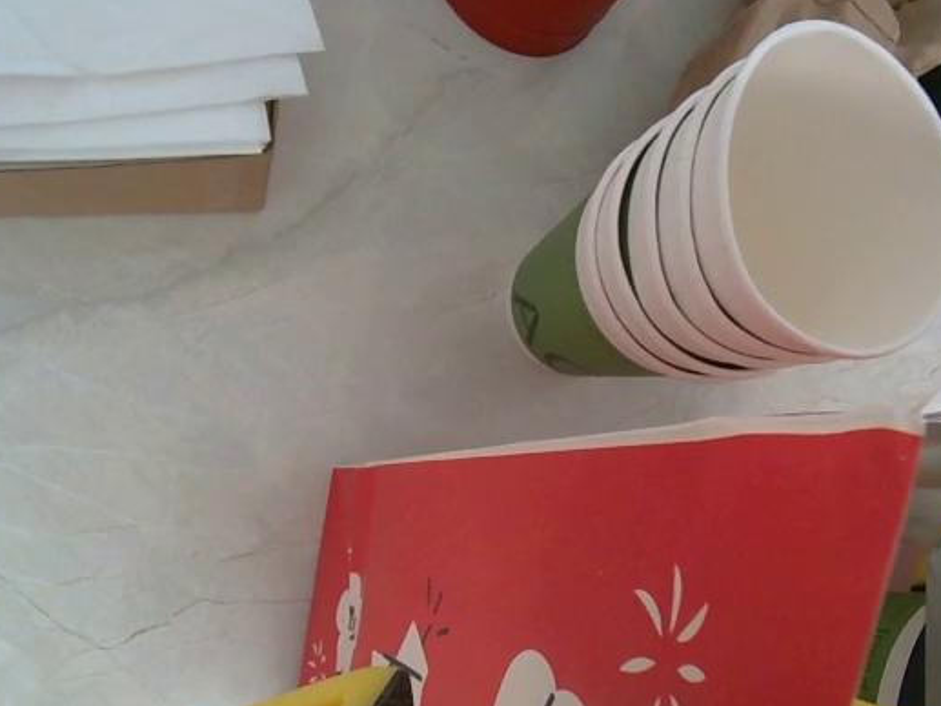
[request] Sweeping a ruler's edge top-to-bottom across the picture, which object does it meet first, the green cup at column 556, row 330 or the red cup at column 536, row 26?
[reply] The red cup.
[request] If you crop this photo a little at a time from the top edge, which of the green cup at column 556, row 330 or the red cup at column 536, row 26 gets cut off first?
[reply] The red cup.
